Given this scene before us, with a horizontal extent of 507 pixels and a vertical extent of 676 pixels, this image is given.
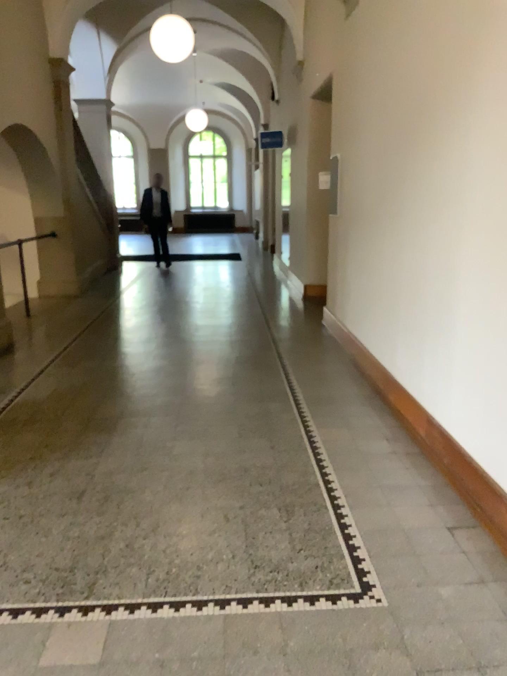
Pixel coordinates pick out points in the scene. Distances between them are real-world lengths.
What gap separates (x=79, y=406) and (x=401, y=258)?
240 centimetres

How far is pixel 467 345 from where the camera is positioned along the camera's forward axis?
2648 millimetres

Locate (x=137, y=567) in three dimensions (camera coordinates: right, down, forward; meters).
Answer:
(-0.46, 0.94, 2.26)

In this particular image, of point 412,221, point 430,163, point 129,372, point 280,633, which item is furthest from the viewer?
point 129,372

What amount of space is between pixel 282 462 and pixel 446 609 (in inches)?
50.3

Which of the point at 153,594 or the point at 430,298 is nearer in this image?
the point at 153,594

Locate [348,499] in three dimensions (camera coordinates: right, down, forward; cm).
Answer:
(47, 82, 276)

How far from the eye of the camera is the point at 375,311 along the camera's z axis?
420 cm

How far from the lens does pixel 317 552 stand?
236cm

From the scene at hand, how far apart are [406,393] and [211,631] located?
206 cm

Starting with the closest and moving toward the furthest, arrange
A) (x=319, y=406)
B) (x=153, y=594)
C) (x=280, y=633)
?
(x=280, y=633)
(x=153, y=594)
(x=319, y=406)

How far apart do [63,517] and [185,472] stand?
26.3 inches

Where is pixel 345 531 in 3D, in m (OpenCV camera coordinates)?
(0.41, 0.88, 2.50)

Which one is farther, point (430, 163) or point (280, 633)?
point (430, 163)

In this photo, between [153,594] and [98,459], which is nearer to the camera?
[153,594]

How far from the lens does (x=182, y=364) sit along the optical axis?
196 inches

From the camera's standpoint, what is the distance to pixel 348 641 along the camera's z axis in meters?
1.88

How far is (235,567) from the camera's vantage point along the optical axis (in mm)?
2262

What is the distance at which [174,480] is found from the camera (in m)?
2.96

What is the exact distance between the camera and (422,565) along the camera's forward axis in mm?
2260

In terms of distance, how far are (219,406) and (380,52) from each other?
8.79 ft

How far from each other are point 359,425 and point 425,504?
980 millimetres

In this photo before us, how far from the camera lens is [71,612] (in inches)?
80.3
